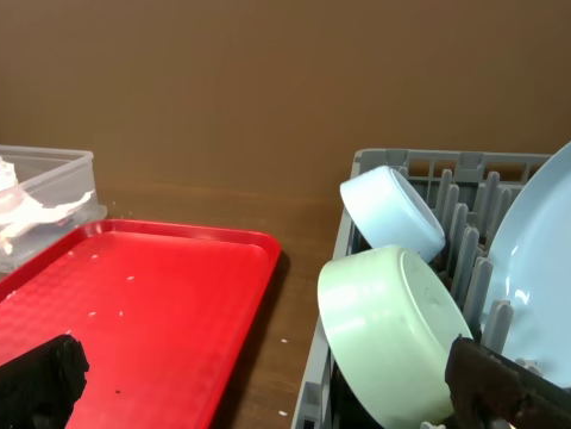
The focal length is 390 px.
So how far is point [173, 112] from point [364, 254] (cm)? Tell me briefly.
The straight-line distance between point [173, 112] and point [364, 254] is 52.6 centimeters.
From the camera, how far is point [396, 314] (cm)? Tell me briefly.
From where the picture was taken, point [396, 314] is about 20.4 centimeters away.
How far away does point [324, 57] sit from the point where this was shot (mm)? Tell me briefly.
Point [324, 57] lies at roughly 562 millimeters from the camera.
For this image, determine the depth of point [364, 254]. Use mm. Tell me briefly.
Relative to the camera, point [364, 254] sits at a depth of 248 millimeters.
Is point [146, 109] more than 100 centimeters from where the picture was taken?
No
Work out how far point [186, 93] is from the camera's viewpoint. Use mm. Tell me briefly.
The camera sees point [186, 93] at a depth of 644 millimeters.
